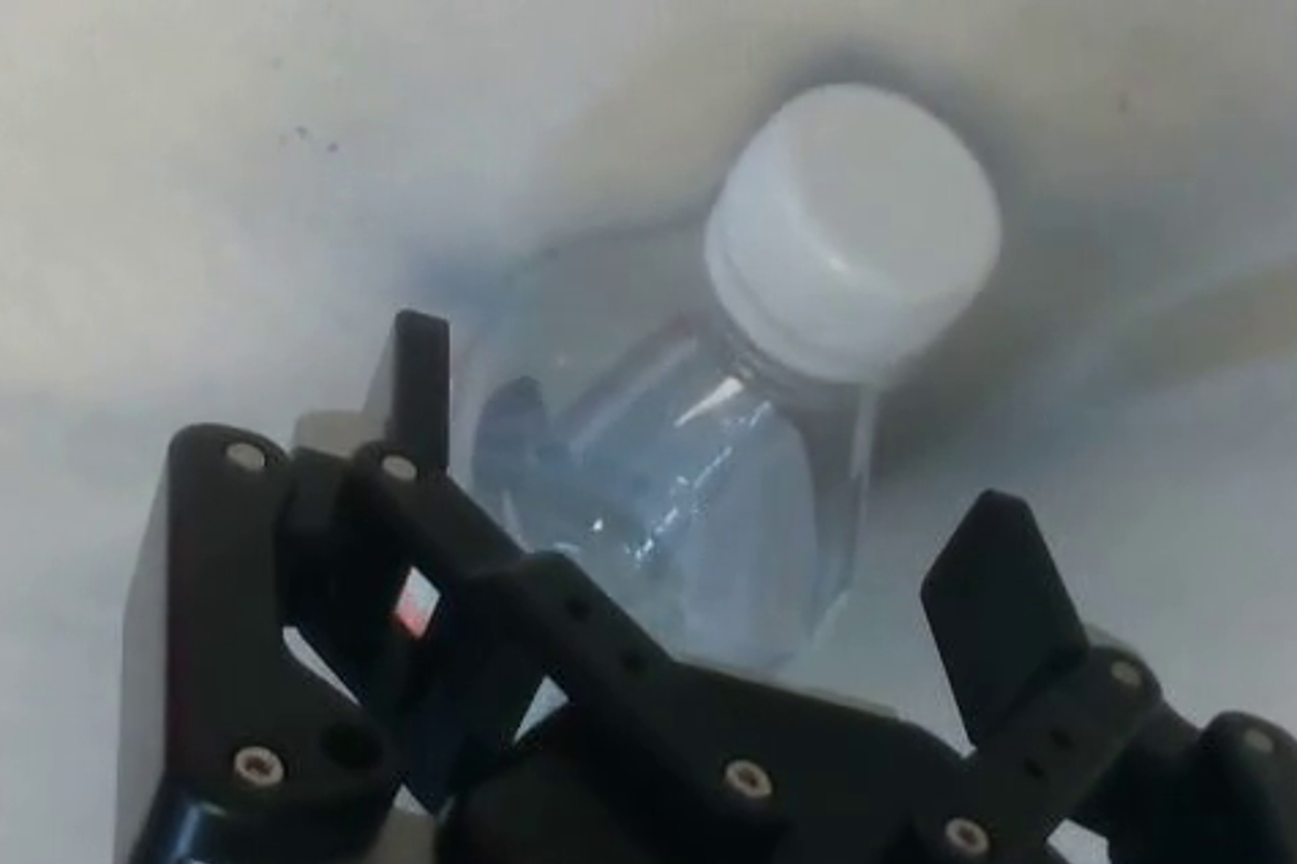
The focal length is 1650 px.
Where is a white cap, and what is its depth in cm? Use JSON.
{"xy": [854, 233], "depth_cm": 18.8}
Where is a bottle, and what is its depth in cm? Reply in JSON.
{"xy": [666, 396], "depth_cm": 23.5}
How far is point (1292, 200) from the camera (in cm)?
23.1
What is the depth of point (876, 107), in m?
0.196
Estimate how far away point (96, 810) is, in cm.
50.2
